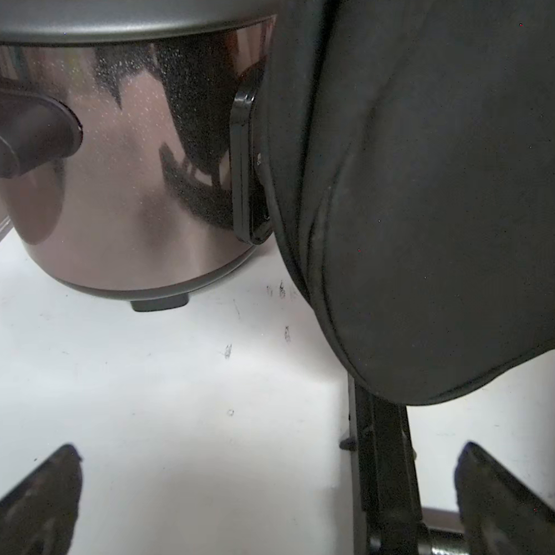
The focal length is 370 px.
> Lateral offset direction of the pot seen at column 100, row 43 relative to the TCP: left or right?
left
> Tell me how much farther the gripper must advance to line up with the pot. In inches, please.
~3.7 in
> up or down, end-effector frame, gripper line to the pot, how far
In inches, please.
3.5 in up
